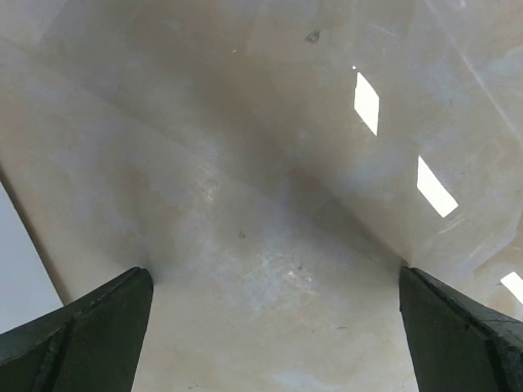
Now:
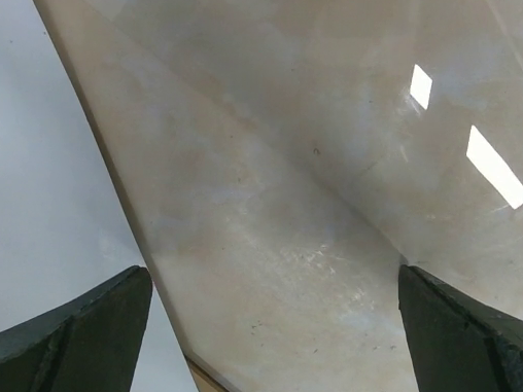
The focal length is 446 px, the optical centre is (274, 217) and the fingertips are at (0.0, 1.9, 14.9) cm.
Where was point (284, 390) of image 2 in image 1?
out of view
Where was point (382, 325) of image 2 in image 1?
[309, 383]
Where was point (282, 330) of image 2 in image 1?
[217, 390]
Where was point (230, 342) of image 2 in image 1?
out of view
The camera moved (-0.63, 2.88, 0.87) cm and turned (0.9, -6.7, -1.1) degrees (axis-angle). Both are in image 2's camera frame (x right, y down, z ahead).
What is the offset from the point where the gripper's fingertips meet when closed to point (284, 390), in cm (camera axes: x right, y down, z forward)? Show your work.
Match in image 1: out of view, so can't triangulate
Depth by eye: about 18.3 cm
Right of the camera = (x - centre x) * depth / focal length = (284 - 274) * 18.3 / 446 = 0.4 cm
Down from the camera = (y - centre y) * depth / focal length = (390 - 217) * 18.3 / 446 = 7.1 cm
Offset = (right, down, depth) - fingertips = (0.4, 7.1, 18.3) - (0.0, 1.9, 14.9) = (0.4, 5.2, 3.4) cm
If I closed now, would that point be between the fingertips? no
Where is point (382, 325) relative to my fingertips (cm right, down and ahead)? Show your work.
Match in image 1: (309, 383)
Lens distortion: small
Without the rotation = (309, 383) rotated by (-0.9, 6.7, 1.1) degrees = (359, 395)
Shift in y = 395 - 325 = 70 px
Pixels from centre = 395 - 217 = 178 px
Depth = (focal length * move down - pixels from centre * move ahead) / shift = (446 * 2.88 - 178 * 0.87) / 70 = (1284.48 - 154.86) / 70 = 1129.62 / 70 = 16.1 cm
Right of the camera = (x - centre x) * depth / focal length = (382 - 274) * 16.1 / 446 = 3.9 cm
Down from the camera = (y - centre y) * depth / focal length = (325 - 217) * 16.1 / 446 = 3.9 cm
Offset = (right, down, depth) - fingertips = (3.9, 3.9, 16.1) - (0.0, 1.9, 14.9) = (3.9, 2.0, 1.2) cm
If I closed now, would that point be between the fingertips? no
